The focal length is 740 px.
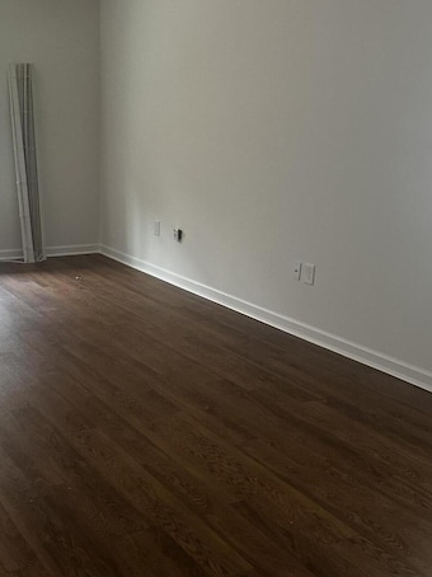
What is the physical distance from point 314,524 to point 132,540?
2.23 ft

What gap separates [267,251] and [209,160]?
39.0 inches

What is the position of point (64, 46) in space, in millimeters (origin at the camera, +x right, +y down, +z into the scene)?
(-1463, -2316, 7096)

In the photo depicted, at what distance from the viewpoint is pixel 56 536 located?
8.21ft

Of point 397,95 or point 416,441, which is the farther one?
point 397,95

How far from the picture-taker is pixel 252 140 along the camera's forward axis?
5.33 m

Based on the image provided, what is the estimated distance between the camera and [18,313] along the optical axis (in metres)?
5.26

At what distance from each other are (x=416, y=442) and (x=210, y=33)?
3.57 m

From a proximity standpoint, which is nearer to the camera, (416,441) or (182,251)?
(416,441)

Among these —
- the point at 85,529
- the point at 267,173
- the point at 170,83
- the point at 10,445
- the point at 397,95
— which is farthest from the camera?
the point at 170,83

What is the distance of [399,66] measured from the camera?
4201mm

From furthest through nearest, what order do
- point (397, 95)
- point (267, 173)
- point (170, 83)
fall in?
point (170, 83), point (267, 173), point (397, 95)

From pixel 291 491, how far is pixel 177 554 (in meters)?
0.66

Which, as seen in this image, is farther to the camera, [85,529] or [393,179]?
[393,179]

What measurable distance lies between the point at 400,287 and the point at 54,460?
7.41ft

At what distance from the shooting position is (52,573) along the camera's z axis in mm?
2294

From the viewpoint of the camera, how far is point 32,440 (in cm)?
323

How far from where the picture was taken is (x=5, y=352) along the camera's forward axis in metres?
4.38

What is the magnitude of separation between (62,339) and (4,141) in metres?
3.04

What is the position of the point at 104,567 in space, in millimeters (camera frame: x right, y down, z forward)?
(-364, 915, 2349)

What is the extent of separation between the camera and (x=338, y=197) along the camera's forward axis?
4.67m

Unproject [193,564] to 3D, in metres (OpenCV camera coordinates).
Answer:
(-0.07, 0.92, 2.40)

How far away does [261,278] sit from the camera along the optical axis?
540cm
